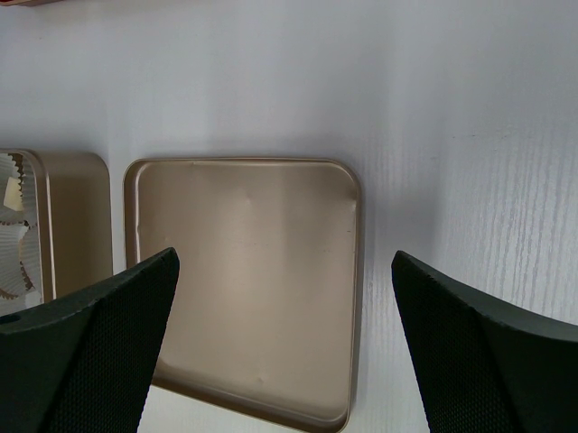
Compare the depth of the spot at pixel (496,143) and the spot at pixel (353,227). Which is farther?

the spot at pixel (353,227)

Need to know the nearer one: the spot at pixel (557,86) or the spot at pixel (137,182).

the spot at pixel (557,86)

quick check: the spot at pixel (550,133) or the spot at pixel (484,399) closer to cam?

the spot at pixel (484,399)

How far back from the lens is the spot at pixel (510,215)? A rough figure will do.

192 millimetres

